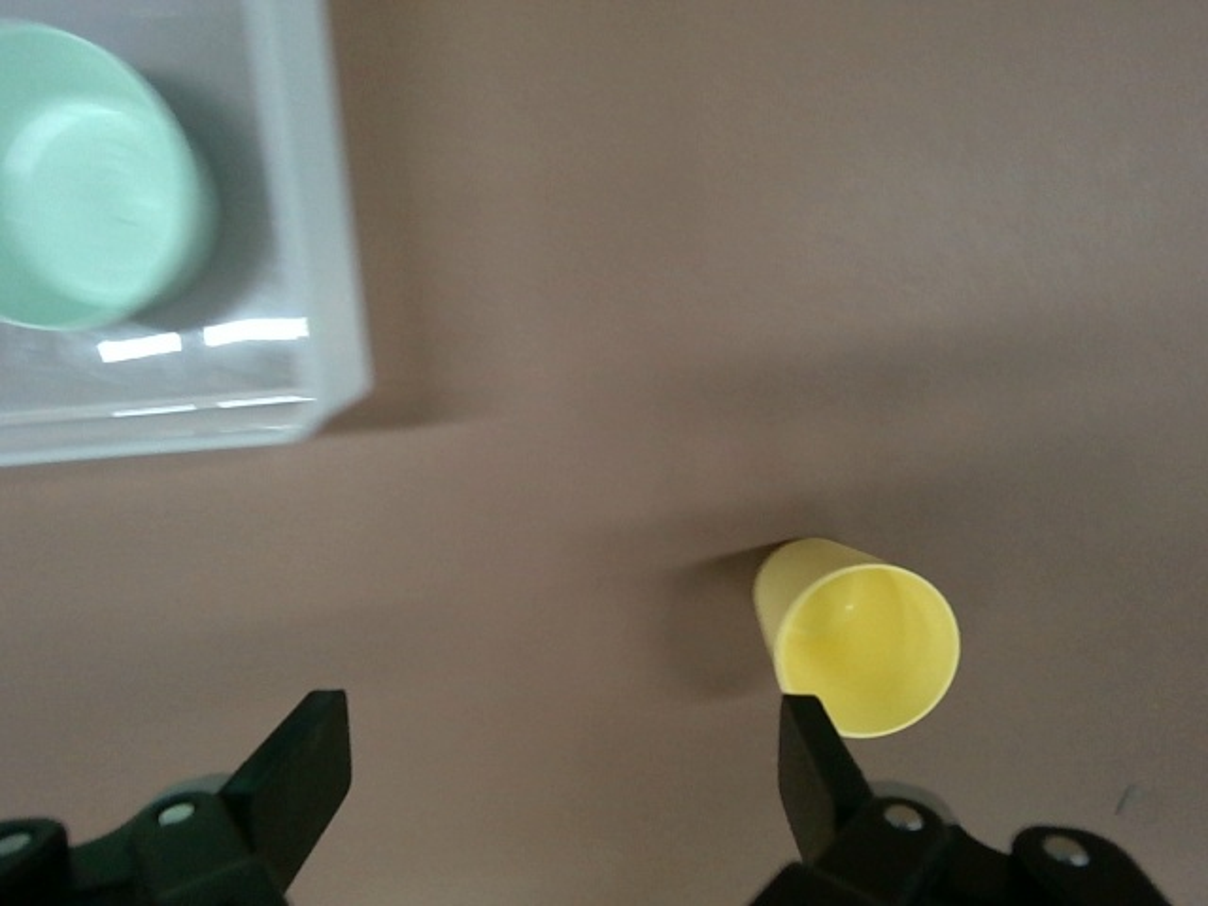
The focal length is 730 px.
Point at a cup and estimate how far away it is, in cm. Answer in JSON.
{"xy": [859, 642], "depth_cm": 35.0}
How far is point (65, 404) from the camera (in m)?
0.35
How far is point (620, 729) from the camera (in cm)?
37.9
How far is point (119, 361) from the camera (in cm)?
34.5
